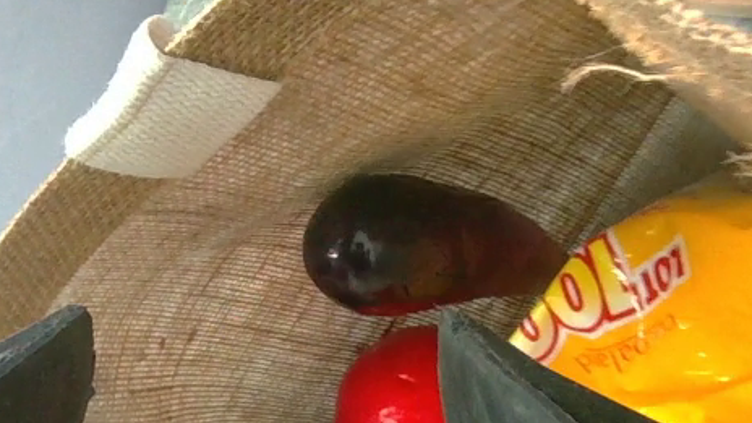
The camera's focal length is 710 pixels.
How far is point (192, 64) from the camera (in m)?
0.139
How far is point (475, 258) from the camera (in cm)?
23.2
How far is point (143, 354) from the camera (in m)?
0.249
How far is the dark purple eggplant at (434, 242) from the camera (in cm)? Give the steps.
Physical span ≈ 4.1 cm
Opposite edges: (434, 182), (434, 308)
Span in the image = 308 − 182 = 126 px
Depth = focal length × physical span ÷ span in the image = 710 × 4.1 ÷ 126 = 23.1 cm
